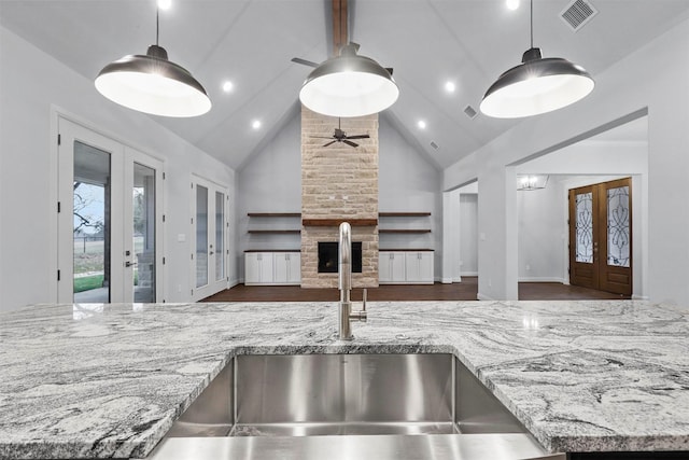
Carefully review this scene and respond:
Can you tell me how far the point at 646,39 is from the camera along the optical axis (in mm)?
2639

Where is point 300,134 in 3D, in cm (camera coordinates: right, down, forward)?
(-102, -225, 801)

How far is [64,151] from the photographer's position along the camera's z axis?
9.50 ft

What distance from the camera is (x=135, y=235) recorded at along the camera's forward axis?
13.0ft

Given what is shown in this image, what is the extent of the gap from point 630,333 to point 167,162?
5009mm

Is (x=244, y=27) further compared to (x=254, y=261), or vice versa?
(x=254, y=261)

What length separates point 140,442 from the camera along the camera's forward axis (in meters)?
0.58

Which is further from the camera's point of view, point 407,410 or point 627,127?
point 627,127

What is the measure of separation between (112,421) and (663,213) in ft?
11.2

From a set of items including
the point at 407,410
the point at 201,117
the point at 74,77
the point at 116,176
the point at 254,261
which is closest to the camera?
the point at 407,410

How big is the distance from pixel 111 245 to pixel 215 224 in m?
3.20

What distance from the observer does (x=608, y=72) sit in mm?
3041

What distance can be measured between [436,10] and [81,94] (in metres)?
3.56

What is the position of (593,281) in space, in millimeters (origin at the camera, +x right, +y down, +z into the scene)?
(5188, 1076, 7109)

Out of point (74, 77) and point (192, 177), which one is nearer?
point (74, 77)

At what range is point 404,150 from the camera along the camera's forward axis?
826 centimetres

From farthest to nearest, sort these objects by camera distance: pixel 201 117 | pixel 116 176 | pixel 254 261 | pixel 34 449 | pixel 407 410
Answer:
pixel 254 261 > pixel 201 117 > pixel 116 176 > pixel 407 410 > pixel 34 449

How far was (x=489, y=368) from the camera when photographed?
0.87m

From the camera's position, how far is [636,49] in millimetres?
2748

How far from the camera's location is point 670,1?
7.65 ft

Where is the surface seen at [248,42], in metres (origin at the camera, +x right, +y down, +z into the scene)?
(-1.18, -2.29, 4.18)

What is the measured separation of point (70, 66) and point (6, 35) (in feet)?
1.78

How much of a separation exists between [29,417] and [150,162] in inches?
165
